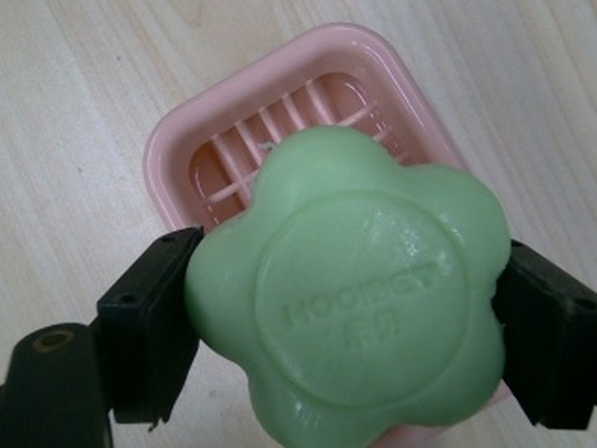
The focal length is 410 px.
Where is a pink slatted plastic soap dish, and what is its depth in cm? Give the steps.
Position in the image: (334, 79)
Edges: (146, 157), (419, 90)
Size in the image = √((419 − 146)² + (157 − 90)²) = 281 px
True size ≈ 8.3 cm
Distance = focal length × true size / size in the image = 410 × 8.3 / 281 = 12.1 cm
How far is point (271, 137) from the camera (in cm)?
13.6
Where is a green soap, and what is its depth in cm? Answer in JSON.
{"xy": [340, 284], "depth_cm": 6.9}
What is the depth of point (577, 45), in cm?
14.6
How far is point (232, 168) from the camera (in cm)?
13.8
